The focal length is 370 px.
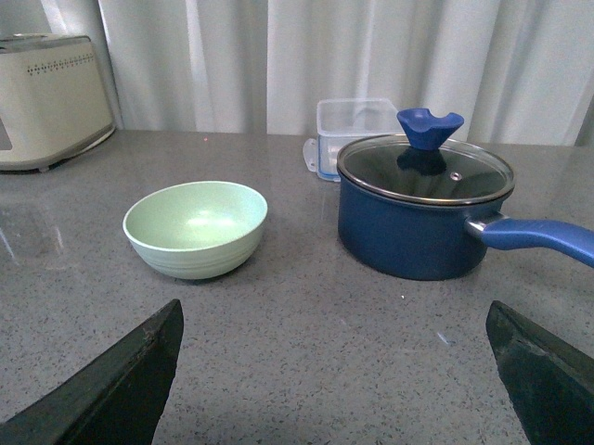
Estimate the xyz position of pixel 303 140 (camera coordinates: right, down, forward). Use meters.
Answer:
(0.012, -0.165, 0.706)

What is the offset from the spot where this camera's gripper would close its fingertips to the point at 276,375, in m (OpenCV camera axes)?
(-0.023, 0.083, 0.161)

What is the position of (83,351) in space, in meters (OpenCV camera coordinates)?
(-0.162, 0.095, 0.279)

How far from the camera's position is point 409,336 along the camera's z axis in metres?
0.291

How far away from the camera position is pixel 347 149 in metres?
0.396

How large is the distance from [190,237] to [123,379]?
0.340m

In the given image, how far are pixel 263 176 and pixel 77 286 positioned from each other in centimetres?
30.0

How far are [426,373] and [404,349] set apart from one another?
0.024 metres

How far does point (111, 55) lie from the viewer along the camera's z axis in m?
0.686

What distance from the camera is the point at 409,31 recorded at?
0.622 meters

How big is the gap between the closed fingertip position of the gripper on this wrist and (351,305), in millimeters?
230

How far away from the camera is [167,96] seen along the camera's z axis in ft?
2.445

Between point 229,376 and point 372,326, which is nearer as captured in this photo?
point 229,376

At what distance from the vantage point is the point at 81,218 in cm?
45.6

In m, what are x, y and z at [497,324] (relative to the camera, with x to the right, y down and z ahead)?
(0.052, 0.025, 0.096)

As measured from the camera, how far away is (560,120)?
0.676 metres

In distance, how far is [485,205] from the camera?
0.302 meters

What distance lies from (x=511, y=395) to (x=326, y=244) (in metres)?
0.316

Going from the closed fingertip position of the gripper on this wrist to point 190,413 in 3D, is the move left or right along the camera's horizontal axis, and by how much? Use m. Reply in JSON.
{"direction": "left", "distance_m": 0.076}

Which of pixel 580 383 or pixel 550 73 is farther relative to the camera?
pixel 550 73

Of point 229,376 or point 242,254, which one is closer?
point 229,376

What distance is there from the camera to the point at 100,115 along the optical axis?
69.4 cm

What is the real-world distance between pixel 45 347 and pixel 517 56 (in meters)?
0.791

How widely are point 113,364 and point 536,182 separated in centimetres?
63.2

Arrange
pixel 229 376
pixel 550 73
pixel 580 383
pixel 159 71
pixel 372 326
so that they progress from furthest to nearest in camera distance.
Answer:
pixel 159 71 → pixel 550 73 → pixel 372 326 → pixel 229 376 → pixel 580 383

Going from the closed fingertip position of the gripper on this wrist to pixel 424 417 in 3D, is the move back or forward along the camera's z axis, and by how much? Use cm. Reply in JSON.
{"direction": "forward", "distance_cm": 13.3}

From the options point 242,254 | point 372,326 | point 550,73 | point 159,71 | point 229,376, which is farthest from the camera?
point 159,71
